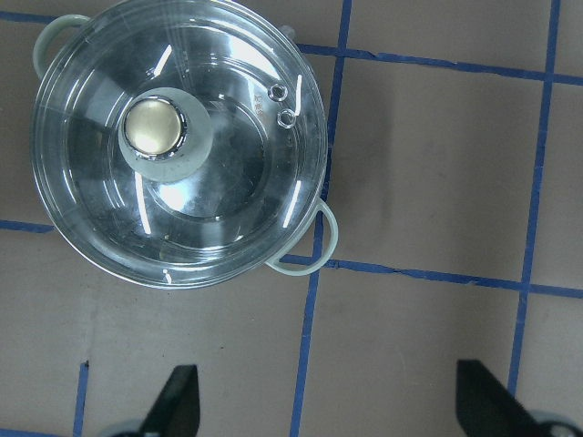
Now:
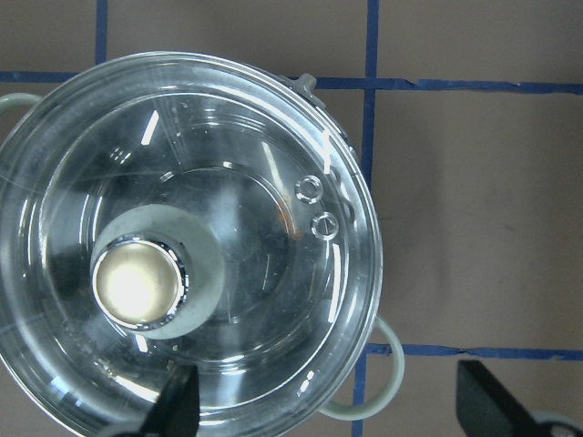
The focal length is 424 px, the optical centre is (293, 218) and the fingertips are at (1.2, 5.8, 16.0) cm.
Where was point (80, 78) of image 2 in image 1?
[123, 4]
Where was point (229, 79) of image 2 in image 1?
[228, 16]
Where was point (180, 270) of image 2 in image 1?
[182, 125]
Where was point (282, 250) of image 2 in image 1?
[258, 162]
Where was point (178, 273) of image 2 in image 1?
[181, 126]
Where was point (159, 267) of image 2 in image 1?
[169, 118]
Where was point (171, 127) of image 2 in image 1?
[182, 63]
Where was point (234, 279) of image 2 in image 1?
[220, 183]
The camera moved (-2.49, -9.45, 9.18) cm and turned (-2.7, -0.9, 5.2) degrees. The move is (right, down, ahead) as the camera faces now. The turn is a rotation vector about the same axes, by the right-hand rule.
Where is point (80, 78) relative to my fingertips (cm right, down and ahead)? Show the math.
Same point in image 1: (123, 4)
Lens distortion: small
Corrected for the turn = (123, 4) rotated by (2.7, 0.9, -5.2) degrees = (107, -4)
Parallax in y = -4 - 78 = -82 px
Pixels from centre = -4 - 218 = -222 px
Depth = (focal length * move down - pixels from centre * move ahead) / parallax = (424 * (-9.45) - (-222) * 9.18) / (-82) = (-4006.8 - (-2037.96)) / (-82) = -1968.84 / (-82) = 24.0 cm
Right of the camera = (x - centre x) * depth / focal length = (80 - 293) * 24.0 / 424 = -12.1 cm
Down from the camera = (y - centre y) * depth / focal length = (78 - 218) * 24.0 / 424 = -7.9 cm
Offset = (right, down, depth) - fingertips = (-12.1, -7.9, 24.0) - (1.2, 5.8, 16.0) = (-13.3, -13.7, 8.0) cm
Between the fingers? no
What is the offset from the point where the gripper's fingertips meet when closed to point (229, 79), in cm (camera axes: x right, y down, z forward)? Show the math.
Same point in image 1: (228, 16)
Lens distortion: small
Corrected for the turn = (228, 16) rotated by (2.7, 0.9, -5.2) degrees = (214, -2)
Parallax in y = -2 - 79 = -81 px
Pixels from centre = -2 - 218 = -220 px
Depth = (focal length * move down - pixels from centre * move ahead) / parallax = (424 * (-9.45) - (-220) * 9.18) / (-81) = (-4006.8 - (-2019.6)) / (-81) = -1987.2 / (-81) = 24.5 cm
Right of the camera = (x - centre x) * depth / focal length = (229 - 293) * 24.5 / 424 = -3.7 cm
Down from the camera = (y - centre y) * depth / focal length = (79 - 218) * 24.5 / 424 = -8.0 cm
Offset = (right, down, depth) - fingertips = (-3.7, -8.0, 24.5) - (1.2, 5.8, 16.0) = (-4.9, -13.8, 8.5) cm
Between the fingers? no
